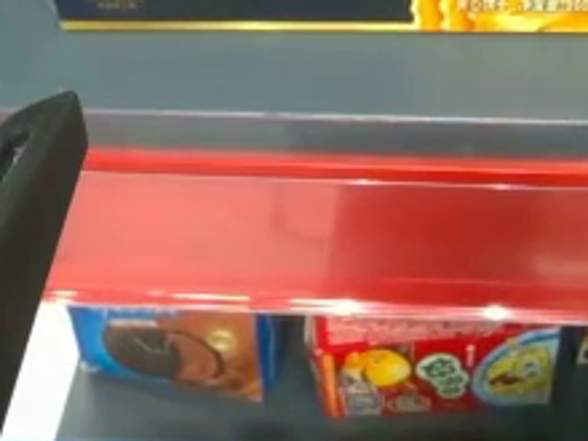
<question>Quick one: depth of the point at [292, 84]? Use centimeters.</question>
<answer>Roughly 20.4 centimeters.</answer>
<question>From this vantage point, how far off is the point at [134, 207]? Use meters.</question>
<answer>Roughly 0.202 meters.</answer>
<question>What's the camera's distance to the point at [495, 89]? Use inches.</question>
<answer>Roughly 7.9 inches.</answer>
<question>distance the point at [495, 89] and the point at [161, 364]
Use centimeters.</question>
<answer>Roughly 42.0 centimeters.</answer>
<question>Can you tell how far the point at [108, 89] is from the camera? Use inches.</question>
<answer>Roughly 8.1 inches.</answer>
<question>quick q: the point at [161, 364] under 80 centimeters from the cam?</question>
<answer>Yes.</answer>
